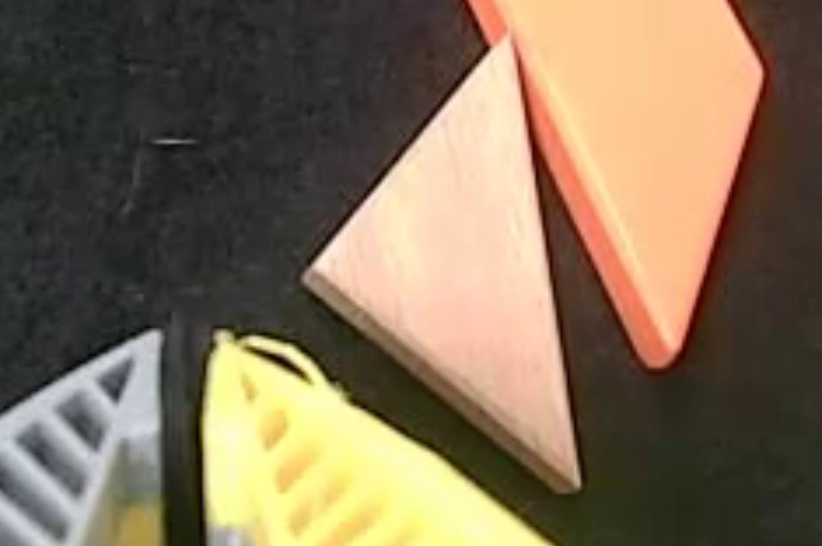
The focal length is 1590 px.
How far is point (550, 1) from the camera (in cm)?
17.4
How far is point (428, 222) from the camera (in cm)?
16.4
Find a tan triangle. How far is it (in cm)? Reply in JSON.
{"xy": [438, 271], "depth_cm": 16.3}
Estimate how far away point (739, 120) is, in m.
0.17
